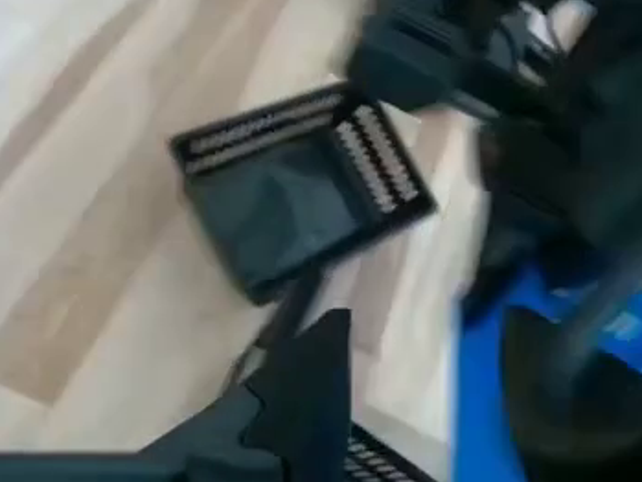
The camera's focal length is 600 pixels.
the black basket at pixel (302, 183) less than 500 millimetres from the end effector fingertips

Yes.

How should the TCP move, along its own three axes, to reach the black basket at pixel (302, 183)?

59 millimetres left, 65 millimetres down and 326 millimetres forward.

